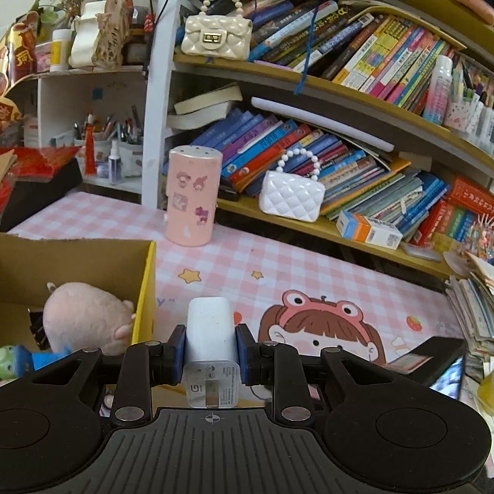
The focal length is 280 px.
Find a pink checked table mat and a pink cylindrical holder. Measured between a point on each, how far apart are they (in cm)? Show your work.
Pink checked table mat: pixel (288, 274), depth ~ 47.8 cm
Pink cylindrical holder: pixel (192, 198), depth ~ 44.7 cm
Difference in the image plane ~ 20.5 cm
Depth difference = 47.8 - 44.7 = 3.1 cm
Total distance = sqrt(difference in the image plane**2 + depth difference**2) = sqrt(20.5**2 + 3.1**2) = 20.7 cm
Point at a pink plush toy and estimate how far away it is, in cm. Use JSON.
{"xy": [83, 315], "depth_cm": 25.4}
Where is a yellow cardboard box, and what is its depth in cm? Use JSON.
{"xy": [144, 281], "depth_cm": 23.4}
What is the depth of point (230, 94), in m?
0.50
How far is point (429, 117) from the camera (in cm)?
38.6
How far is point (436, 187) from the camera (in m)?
0.48
